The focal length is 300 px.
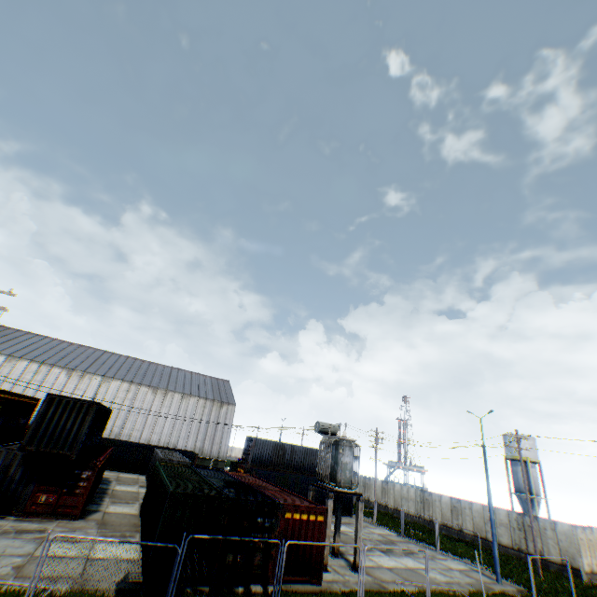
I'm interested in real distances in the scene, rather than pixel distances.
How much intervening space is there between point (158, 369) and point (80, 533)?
161ft

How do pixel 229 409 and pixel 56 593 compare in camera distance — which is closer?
pixel 56 593

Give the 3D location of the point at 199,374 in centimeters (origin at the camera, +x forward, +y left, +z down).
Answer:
(6669, 2219, 1698)

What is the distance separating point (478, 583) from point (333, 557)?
877 cm

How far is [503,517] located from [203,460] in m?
42.1

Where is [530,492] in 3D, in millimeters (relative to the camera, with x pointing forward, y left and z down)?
(41219, -32009, 26857)

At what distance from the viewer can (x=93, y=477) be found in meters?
17.5

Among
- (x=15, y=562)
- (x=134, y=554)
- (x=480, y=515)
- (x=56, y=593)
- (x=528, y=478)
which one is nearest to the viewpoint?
(x=56, y=593)

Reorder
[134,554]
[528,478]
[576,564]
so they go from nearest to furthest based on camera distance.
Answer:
1. [134,554]
2. [576,564]
3. [528,478]

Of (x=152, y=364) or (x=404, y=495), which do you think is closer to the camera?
(x=404, y=495)

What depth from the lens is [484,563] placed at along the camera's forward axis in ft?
75.6

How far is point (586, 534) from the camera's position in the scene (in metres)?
23.6

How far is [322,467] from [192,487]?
26.2 feet

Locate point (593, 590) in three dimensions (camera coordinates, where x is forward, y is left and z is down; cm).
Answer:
(1995, -1973, 1955)

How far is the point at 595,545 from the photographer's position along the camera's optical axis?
23625 millimetres

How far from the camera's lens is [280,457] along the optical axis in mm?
33562

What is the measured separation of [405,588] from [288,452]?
66.5ft

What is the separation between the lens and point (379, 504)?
4069 cm

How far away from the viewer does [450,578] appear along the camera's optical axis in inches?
701

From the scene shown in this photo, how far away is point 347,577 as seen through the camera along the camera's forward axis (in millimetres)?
15211

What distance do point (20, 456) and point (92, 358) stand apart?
44514 mm

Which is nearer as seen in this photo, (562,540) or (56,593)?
(56,593)

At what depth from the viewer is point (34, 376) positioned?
149ft
